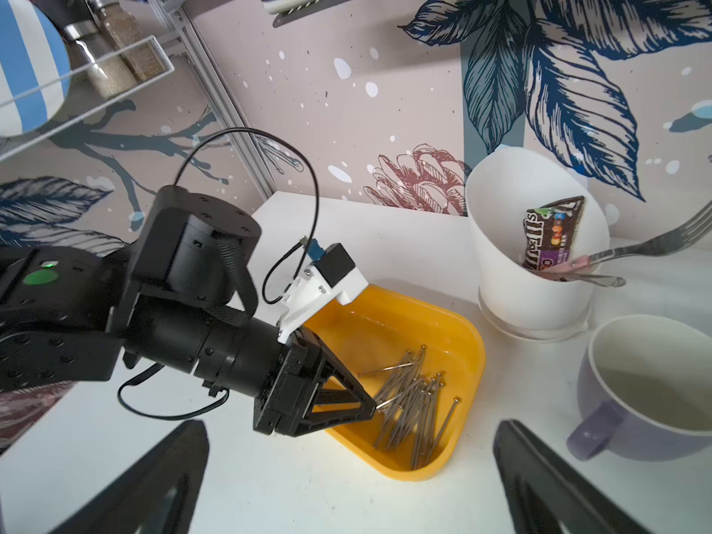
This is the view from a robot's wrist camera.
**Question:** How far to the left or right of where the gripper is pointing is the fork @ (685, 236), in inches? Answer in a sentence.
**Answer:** The left/right gap between the gripper fingers and the fork @ (685, 236) measures 10.2 inches right.

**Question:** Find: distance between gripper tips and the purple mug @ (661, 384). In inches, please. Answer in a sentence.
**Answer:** The straight-line distance between the gripper tips and the purple mug @ (661, 384) is 12.2 inches.

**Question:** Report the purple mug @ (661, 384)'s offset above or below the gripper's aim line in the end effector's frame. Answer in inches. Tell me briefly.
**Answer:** It's 4.4 inches down.

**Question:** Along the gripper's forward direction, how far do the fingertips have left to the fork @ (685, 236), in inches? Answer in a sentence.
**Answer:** In the gripper's forward direction, the gap from the tips to the fork @ (685, 236) measures 6.1 inches.

